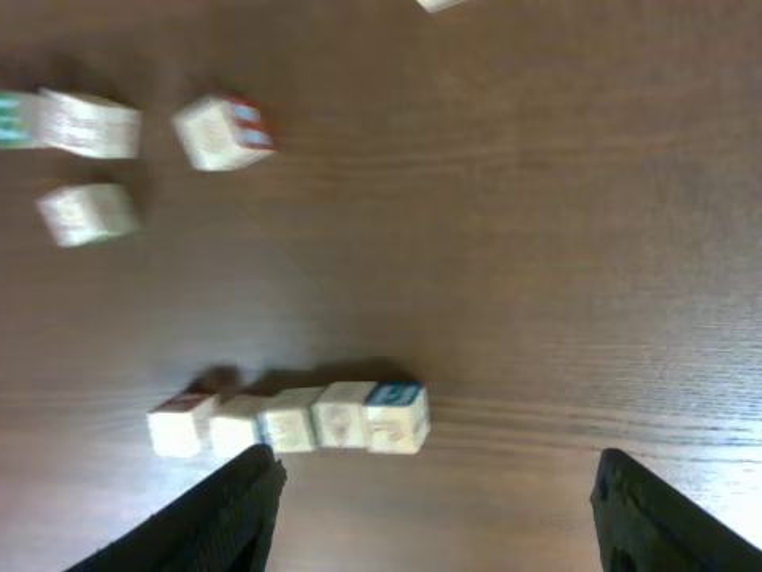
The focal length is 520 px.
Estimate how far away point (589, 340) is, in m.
0.288
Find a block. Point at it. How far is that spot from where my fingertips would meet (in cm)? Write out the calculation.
Where the fingertips would meet: at (432, 473), depth ≈ 9.5 cm
Block: at (340, 420), depth ≈ 30.3 cm
Forward = object depth - fingertip depth = 30.3 - 9.5 = 20.8 cm
Right of the fingertips ≈ -5.5 cm
Down from the fingertips ≈ 4.5 cm
Straight-line distance = √(forward² + right² + down²) = √(20.8² + (-5.5)² + 4.5²) = 22.0 cm
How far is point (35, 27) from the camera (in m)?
0.320
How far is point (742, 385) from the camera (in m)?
0.275
